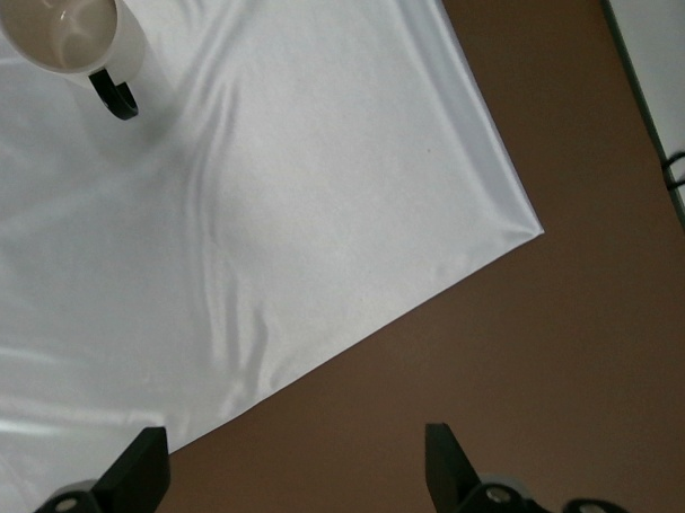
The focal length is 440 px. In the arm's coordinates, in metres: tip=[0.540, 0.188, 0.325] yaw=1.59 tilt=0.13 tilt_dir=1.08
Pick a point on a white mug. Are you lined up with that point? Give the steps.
White mug: pixel (81, 40)
Spot straight below the gripper: (279, 274)
Gap right in the picture ≈ -0.181 m
Gap up in the picture ≈ 0.236 m
Picture right, in the arm's axes = (cos(yaw), sin(yaw)) = (cos(1.59), sin(1.59)) = (-0.019, 1.000)
Picture up, in the arm's axes = (-sin(yaw), cos(yaw)) = (-1.000, -0.019)
Move = gap right × picture right + gap up × picture up = -0.181 × (-0.019, 1.000) + 0.236 × (-1.000, -0.019) = (-0.233, -0.185) m
New position = tip + move = (0.540, 0.188) + (-0.233, -0.185) = (0.307, 0.003) m
Length of the move = √((-0.233)² + (-0.185)²) = 0.298 m
Lined up (within 0.02 m)? 0.298 ≥ 0.02, so no
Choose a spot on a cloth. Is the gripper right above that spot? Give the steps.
Cloth: pixel (309, 175)
Spot straight below the gripper: (279, 274)
Gap right in the picture ≈ 0.036 m
Gap up in the picture ≈ 0.107 m
Picture right, in the arm's axes = (cos(yaw), sin(yaw)) = (cos(1.59), sin(1.59)) = (-0.019, 1.000)
Picture up, in the arm's axes = (-sin(yaw), cos(yaw)) = (-1.000, -0.019)
Move = gap right × picture right + gap up × picture up = 0.036 × (-0.019, 1.000) + 0.107 × (-1.000, -0.019) = (-0.108, 0.034) m
New position = tip + move = (0.540, 0.188) + (-0.108, 0.034) = (0.432, 0.222) m
Length of the move = √((-0.108)² + 0.034²) = 0.113 m
Lined up (within 0.02 m)? 0.113 ≥ 0.02, so no
